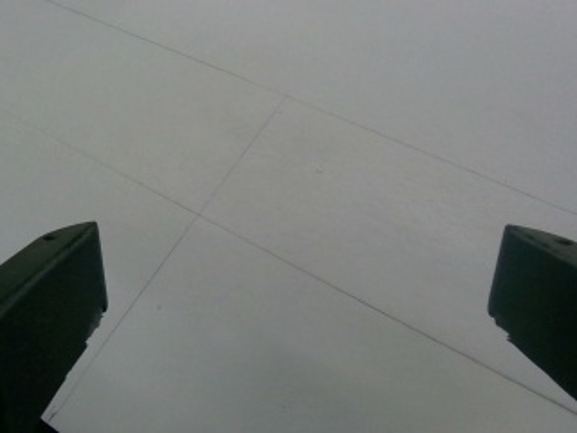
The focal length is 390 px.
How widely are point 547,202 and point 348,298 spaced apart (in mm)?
116

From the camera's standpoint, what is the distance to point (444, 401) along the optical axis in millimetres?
164

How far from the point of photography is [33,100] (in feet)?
0.749

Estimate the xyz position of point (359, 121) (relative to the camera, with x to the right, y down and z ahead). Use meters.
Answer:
(0.040, -0.054, 0.229)

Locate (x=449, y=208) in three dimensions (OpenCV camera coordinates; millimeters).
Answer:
(81, -4, 205)

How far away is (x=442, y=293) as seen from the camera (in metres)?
0.185

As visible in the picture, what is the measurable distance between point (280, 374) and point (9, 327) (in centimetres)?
12.7

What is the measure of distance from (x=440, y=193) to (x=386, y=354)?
0.088 meters

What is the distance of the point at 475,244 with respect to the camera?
197 millimetres

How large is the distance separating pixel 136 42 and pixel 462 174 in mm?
219

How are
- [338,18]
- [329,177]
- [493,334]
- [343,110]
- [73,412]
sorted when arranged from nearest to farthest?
[73,412] → [493,334] → [329,177] → [343,110] → [338,18]

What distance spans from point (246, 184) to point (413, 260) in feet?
0.300

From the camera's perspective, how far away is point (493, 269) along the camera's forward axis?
0.190 m

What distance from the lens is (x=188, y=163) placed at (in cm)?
21.2

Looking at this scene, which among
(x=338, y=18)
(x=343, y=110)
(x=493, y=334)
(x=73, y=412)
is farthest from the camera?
(x=338, y=18)

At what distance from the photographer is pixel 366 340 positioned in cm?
17.4

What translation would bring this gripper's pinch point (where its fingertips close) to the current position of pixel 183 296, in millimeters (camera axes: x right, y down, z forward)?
(-49, 31, 66)

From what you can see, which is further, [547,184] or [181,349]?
[547,184]

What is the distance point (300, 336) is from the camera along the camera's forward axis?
17.3 cm

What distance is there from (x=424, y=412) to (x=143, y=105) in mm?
214

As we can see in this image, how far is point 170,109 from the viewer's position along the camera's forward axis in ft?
0.750

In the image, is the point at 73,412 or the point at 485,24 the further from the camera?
the point at 485,24

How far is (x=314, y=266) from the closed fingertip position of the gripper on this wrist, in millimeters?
78

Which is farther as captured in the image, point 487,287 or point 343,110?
point 343,110

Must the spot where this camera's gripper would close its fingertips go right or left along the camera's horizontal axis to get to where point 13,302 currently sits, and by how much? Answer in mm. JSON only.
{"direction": "left", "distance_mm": 42}

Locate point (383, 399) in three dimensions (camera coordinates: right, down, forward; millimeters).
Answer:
(38, 75, 163)

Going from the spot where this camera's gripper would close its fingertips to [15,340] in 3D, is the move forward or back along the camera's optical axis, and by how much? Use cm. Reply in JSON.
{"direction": "back", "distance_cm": 5.6}
